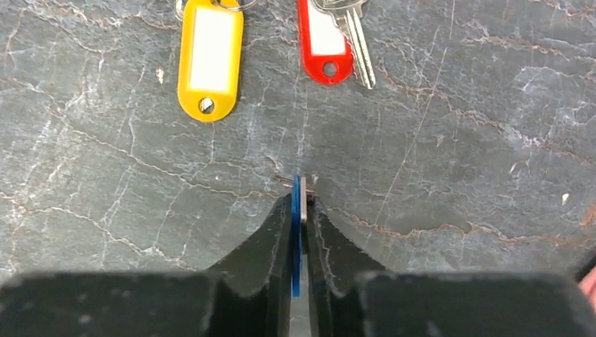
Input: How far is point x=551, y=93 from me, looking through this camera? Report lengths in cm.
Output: About 17.4 centimetres
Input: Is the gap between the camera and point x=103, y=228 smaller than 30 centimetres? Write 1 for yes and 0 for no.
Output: 1
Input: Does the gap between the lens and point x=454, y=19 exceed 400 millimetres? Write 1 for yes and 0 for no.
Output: 0
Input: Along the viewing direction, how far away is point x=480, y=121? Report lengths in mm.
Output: About 170 millimetres
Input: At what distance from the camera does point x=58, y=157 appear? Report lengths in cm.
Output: About 14.4 centimetres
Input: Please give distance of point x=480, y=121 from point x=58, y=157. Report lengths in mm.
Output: About 173 millimetres
